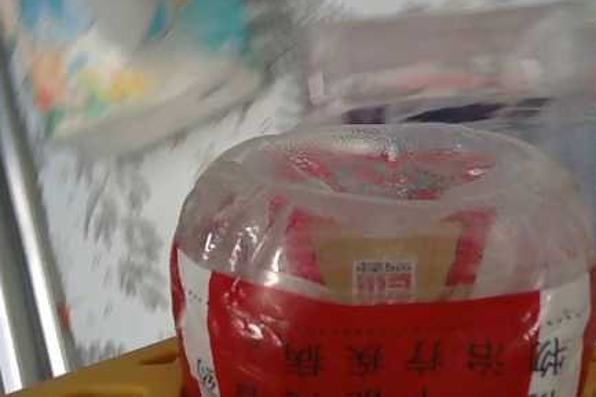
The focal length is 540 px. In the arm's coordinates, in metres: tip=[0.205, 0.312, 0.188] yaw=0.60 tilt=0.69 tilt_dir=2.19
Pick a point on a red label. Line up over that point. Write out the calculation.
Red label: at (384, 328)
Spot straight below the gripper: (368, 358)
Gap right in the image ≈ 0.003 m
Gap up in the image ≈ 0.008 m
Image right, in the arm's axes = (cos(yaw), sin(yaw)) = (cos(0.60), sin(0.60)) = (0.825, 0.565)
Image up, in the arm's axes = (-sin(yaw), cos(yaw)) = (-0.565, 0.825)
Move = gap right · image right + gap up · image up = 0.003 · (0.825, 0.565) + 0.008 · (-0.565, 0.825) = (-0.002, 0.008) m
Goal = tip + move = (0.205, 0.312) + (-0.002, 0.008) = (0.203, 0.320) m
Distance to move = √((-0.002)² + 0.008²) = 0.008 m
Lined up before the move (within 0.02 m)? 0.008 < 0.02, so yes
